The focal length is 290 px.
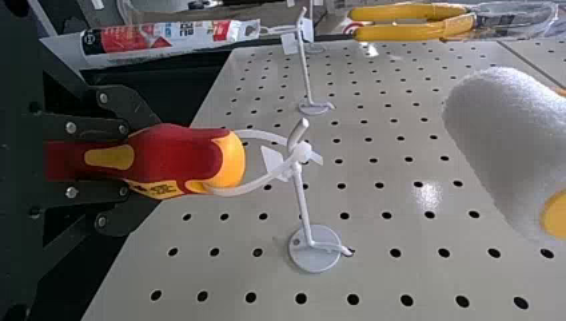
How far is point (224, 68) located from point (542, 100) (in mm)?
387

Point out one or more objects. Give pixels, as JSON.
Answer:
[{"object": "hook", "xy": [302, 202]}, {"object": "handle", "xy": [180, 157]}]

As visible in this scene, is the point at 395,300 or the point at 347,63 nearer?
the point at 395,300

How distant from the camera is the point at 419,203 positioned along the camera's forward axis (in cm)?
20.6

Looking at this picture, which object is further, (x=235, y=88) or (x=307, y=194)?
(x=235, y=88)

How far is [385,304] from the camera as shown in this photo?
15.7 cm

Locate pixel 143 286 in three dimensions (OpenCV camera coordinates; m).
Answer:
(-0.089, 0.079, 0.177)

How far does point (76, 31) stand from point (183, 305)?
20.78 inches

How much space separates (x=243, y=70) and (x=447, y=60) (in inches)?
10.88

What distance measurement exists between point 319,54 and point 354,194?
0.936 feet

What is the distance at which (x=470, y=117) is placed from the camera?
4.92 inches

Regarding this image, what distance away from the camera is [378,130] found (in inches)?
10.84

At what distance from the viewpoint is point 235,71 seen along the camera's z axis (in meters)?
0.41

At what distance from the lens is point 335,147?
26.1 cm

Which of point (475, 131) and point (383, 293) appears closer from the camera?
point (475, 131)

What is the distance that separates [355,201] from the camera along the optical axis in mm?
213

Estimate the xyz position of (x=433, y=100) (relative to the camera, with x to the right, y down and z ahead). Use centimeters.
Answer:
(15.5, -6.2, 30.6)

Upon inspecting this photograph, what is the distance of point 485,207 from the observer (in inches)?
7.80
